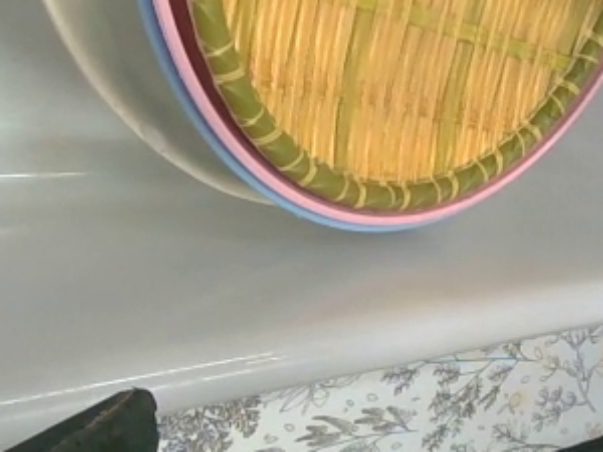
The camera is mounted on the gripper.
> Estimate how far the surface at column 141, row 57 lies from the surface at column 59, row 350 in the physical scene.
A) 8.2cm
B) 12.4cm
A
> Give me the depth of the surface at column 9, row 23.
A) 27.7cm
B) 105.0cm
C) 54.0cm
A
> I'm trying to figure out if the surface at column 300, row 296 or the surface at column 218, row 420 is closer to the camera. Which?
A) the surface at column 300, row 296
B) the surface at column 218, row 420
A
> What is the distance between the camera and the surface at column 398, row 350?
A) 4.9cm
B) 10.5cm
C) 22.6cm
C
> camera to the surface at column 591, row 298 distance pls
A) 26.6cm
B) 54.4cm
A
